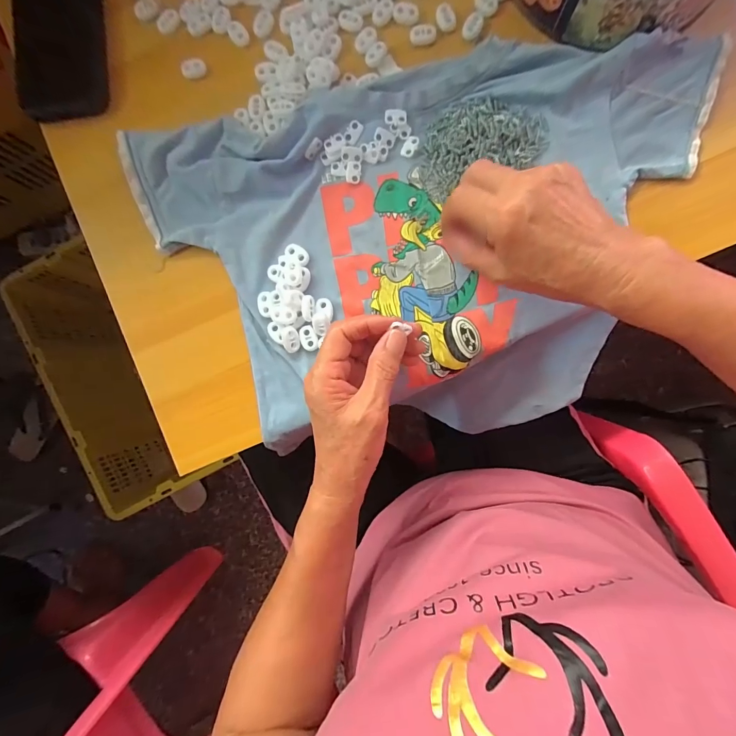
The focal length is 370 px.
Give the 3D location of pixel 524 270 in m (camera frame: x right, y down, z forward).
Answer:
(0.107, -0.066, 0.253)

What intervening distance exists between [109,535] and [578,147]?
109.7cm

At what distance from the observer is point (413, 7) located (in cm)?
32.0

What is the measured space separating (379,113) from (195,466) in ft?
1.149

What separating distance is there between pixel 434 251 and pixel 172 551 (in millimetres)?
944

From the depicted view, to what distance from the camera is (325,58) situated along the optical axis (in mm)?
320

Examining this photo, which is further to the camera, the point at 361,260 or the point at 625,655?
the point at 361,260

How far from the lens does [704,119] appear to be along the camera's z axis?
0.306 m

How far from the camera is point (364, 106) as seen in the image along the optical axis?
0.315 meters

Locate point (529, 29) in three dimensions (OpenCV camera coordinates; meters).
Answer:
(0.138, -0.290, 0.318)

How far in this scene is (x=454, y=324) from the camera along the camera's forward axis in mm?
320

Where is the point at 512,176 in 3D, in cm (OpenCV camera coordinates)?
(9.5, -12.6, 24.4)

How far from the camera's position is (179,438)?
1.108 feet

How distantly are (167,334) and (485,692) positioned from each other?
352 mm

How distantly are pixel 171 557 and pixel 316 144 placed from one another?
3.145 ft

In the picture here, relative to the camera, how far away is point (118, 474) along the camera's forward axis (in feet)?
2.233

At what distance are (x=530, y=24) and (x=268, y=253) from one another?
0.298 m

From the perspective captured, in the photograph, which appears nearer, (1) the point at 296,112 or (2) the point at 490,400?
(1) the point at 296,112

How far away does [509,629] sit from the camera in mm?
195

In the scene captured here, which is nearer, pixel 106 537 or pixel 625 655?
pixel 625 655

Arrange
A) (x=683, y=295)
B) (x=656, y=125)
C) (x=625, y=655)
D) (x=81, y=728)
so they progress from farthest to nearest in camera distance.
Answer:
1. (x=81, y=728)
2. (x=656, y=125)
3. (x=683, y=295)
4. (x=625, y=655)

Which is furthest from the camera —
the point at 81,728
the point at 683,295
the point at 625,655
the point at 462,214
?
the point at 81,728

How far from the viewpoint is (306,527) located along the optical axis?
0.919 ft
